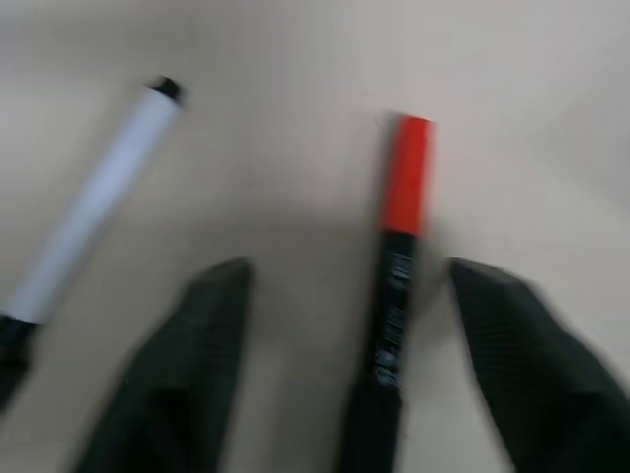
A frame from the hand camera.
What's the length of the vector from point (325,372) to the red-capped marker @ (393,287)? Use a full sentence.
The real-world distance between point (325,372) and the red-capped marker @ (393,287) is approximately 2.8 cm.
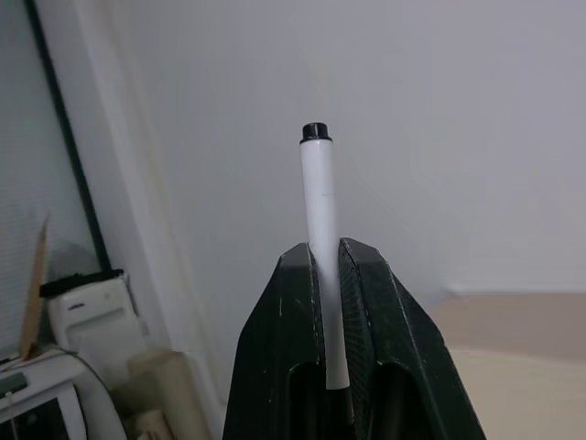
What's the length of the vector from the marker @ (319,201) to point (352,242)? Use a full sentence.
The real-world distance between the marker @ (319,201) and point (352,242) is approximately 1.4 cm.
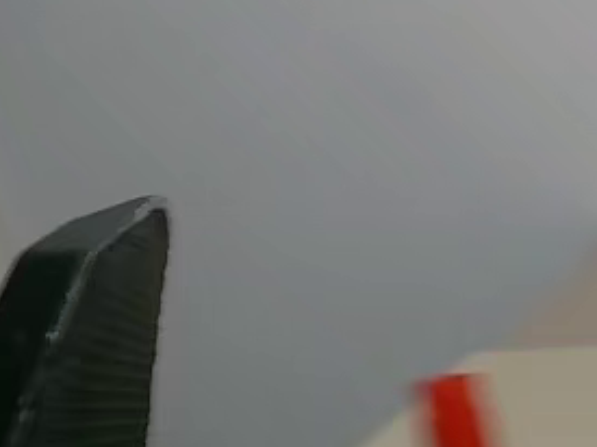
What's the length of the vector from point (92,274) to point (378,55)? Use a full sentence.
The real-world distance between point (92,274) and point (378,55) is approximately 72.9 cm.
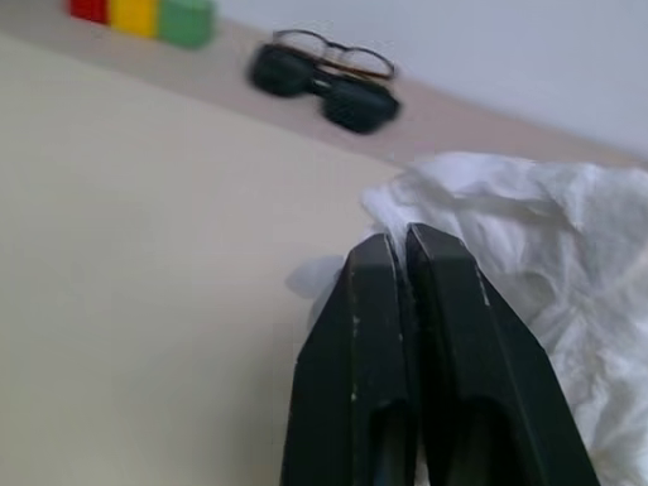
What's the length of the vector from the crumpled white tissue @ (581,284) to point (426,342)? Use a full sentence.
The real-world distance between the crumpled white tissue @ (581,284) and point (426,342) is approximately 3.6 cm.
